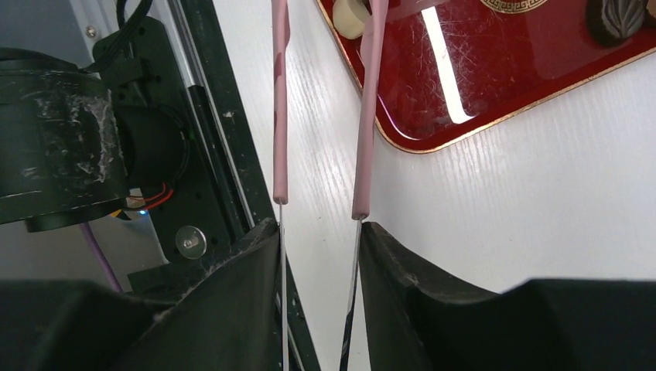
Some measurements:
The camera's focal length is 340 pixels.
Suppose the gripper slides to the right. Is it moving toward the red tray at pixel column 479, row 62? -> Yes.
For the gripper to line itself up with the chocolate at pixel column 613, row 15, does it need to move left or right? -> right
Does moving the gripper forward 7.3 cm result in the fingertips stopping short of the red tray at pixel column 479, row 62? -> Yes.
